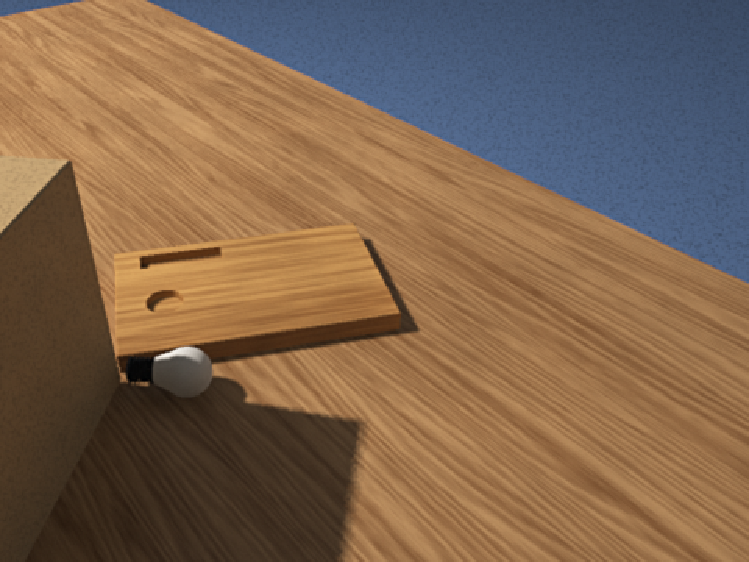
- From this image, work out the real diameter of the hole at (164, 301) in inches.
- 0.7 inches
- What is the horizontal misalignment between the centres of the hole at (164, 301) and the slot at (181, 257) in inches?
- 1.5 inches
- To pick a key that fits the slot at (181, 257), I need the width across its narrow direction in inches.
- 0.5 inches
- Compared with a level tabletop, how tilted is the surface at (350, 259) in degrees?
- 0 deg
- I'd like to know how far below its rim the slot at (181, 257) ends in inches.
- 0.2 inches
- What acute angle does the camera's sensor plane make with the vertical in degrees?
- 37 deg
